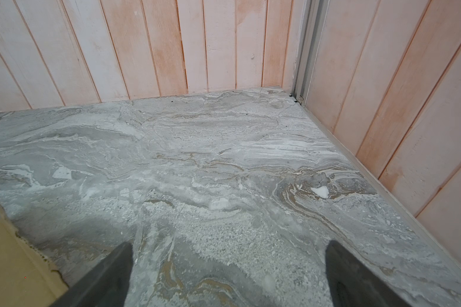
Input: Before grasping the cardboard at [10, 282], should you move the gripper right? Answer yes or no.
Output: No
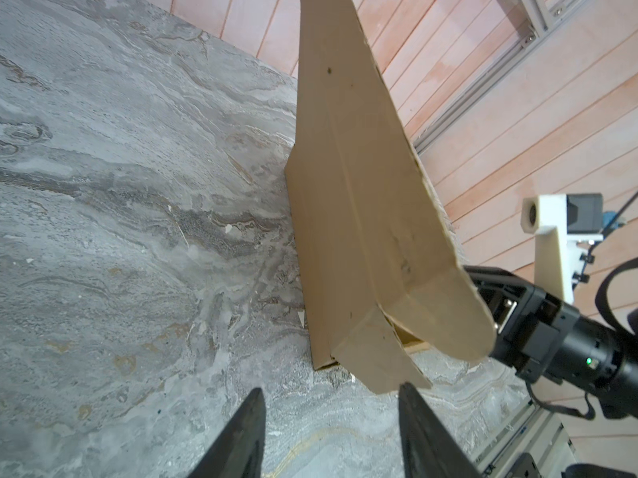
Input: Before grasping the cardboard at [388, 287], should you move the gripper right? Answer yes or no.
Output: Yes
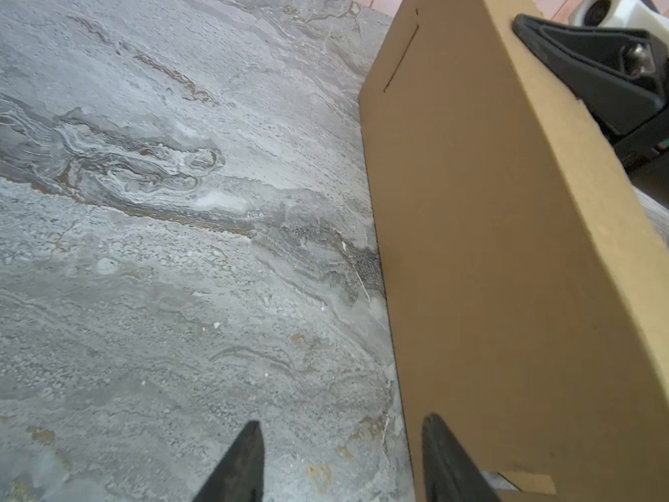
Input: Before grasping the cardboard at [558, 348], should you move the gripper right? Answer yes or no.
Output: Yes
